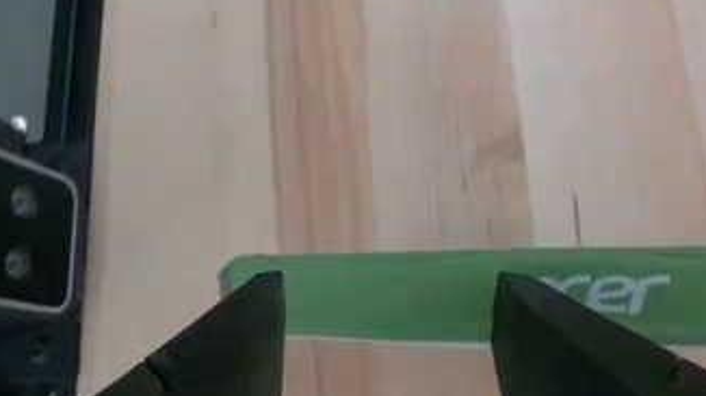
Is it more than 100 millimetres from the camera to the surface at (96, 115)? Yes or no?

yes

camera to the surface at (384, 373) distance pls

~190 millimetres

between the surface at (217, 334) and the surface at (269, 63) which is further from camera

the surface at (269, 63)

Verify: the surface at (133, 176) has smaller depth from the camera than the surface at (323, 364). Yes or no?

no

Please tell me the depth of the surface at (9, 314) as seen from the camera.

~187 millimetres

